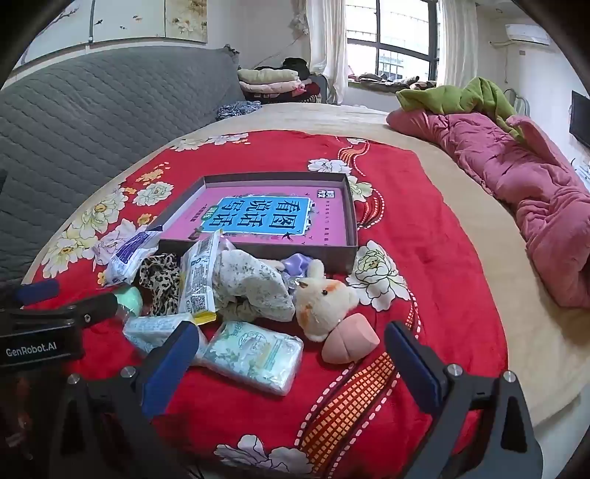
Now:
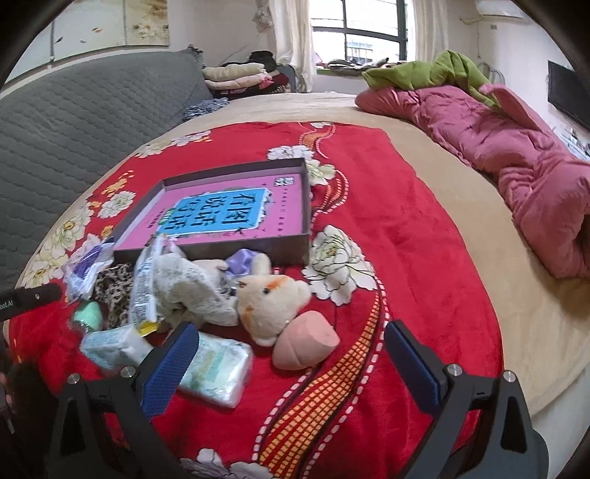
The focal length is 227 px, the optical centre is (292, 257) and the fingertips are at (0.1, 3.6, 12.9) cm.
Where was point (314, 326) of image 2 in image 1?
[362, 326]
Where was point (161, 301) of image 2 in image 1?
[220, 294]
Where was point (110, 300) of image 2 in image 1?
[158, 287]
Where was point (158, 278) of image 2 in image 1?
[222, 271]
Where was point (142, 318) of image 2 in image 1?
[200, 307]
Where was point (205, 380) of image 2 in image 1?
[262, 369]
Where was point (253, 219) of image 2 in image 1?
[300, 227]
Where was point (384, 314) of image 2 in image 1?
[417, 321]
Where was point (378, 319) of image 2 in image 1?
[412, 324]
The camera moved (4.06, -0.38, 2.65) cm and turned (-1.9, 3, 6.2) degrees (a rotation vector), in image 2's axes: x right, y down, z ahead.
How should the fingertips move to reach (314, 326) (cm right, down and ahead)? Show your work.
Match in image 1: (362, 326)
Lens distortion: too large to triangulate
Depth by eye ≈ 16.3 cm
Right of the camera = (x - centre x) * depth / focal length = (314 - 292) * 16.3 / 227 = 1.6 cm
Down from the camera = (y - centre y) * depth / focal length = (326 - 257) * 16.3 / 227 = 5.0 cm
Offset = (right, down, depth) - fingertips = (1.6, 5.0, 16.3) - (0.1, 3.6, 12.9) = (1.5, 1.4, 3.4) cm
Between the fingers? no
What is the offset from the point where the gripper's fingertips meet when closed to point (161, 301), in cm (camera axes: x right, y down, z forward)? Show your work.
Match in image 1: (220, 294)
Lens distortion: too large to triangulate
Depth by eye ≈ 17.0 cm
Right of the camera ≈ -11.4 cm
Down from the camera ≈ 3.8 cm
Offset = (right, down, depth) - fingertips = (-11.4, 3.8, 17.0) - (0.1, 3.6, 12.9) = (-11.5, 0.2, 4.1) cm
Between the fingers? no
